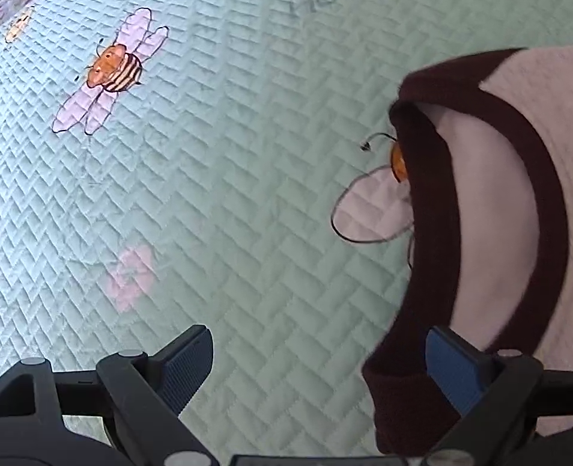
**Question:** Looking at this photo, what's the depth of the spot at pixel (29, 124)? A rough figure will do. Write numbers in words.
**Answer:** fifty-two centimetres

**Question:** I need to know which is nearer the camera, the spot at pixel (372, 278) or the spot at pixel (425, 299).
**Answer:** the spot at pixel (425, 299)

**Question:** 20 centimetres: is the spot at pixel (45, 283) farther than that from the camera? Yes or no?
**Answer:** yes

